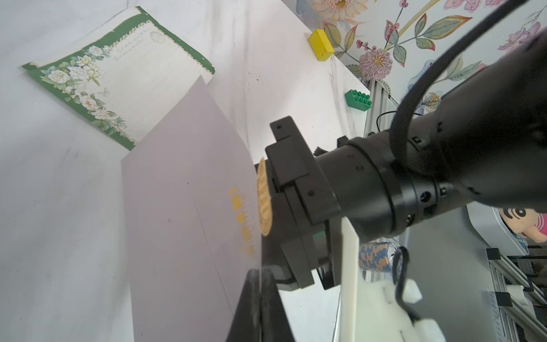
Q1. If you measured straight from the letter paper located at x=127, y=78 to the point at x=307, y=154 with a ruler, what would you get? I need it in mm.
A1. 259 millimetres or so.

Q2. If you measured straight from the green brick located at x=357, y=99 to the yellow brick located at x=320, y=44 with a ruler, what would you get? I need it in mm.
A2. 145 millimetres or so.

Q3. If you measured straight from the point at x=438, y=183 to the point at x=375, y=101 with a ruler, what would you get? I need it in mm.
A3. 542 millimetres or so.

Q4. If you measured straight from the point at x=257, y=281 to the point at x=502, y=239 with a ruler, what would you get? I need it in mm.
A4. 831 millimetres or so.

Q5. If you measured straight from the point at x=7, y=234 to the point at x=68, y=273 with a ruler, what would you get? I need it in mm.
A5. 53 millimetres or so.

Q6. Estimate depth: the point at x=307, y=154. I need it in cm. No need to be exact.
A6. The point at x=307, y=154 sits about 11 centimetres away.

